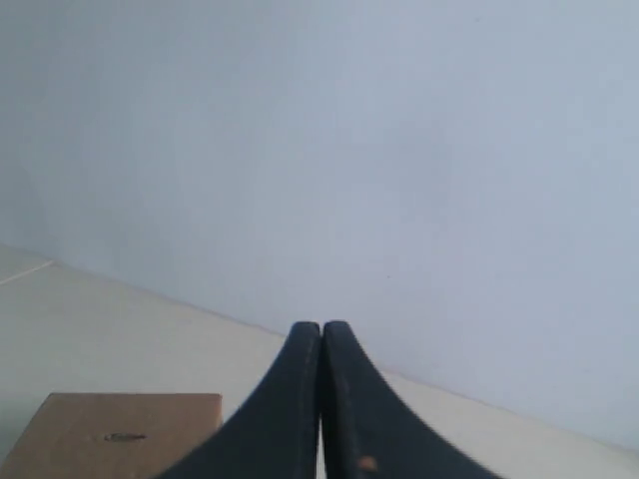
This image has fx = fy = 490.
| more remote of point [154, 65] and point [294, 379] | Point [154, 65] |
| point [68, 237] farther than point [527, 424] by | 272mm |
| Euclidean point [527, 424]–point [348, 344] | 711mm |
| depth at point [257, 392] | 84mm |
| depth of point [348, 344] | 102mm |
